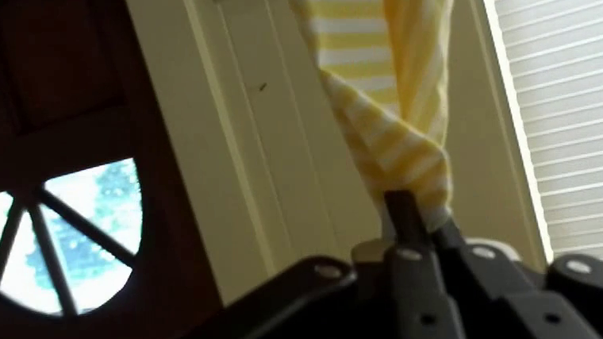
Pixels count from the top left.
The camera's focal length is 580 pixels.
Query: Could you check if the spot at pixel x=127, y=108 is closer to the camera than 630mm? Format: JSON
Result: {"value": false}
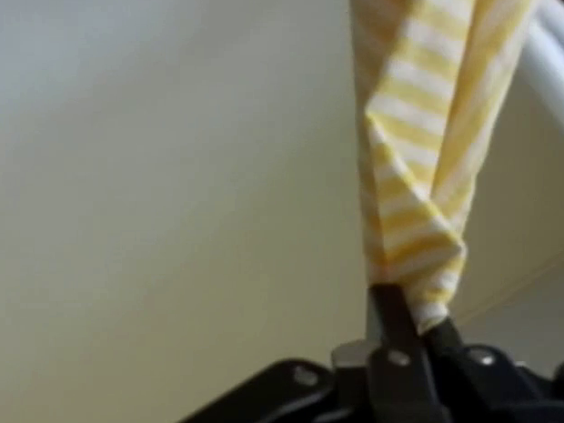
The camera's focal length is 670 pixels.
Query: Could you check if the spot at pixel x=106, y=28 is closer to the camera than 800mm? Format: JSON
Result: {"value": false}
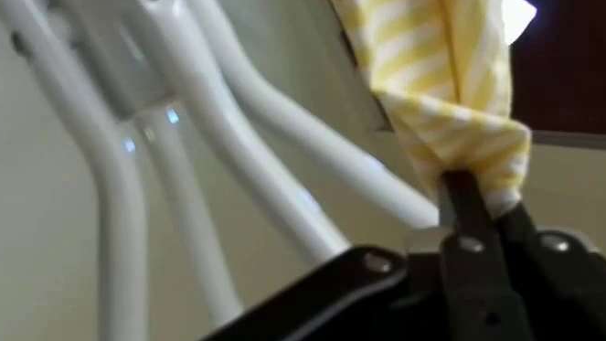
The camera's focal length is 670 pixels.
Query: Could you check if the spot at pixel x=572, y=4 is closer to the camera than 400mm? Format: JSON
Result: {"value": false}
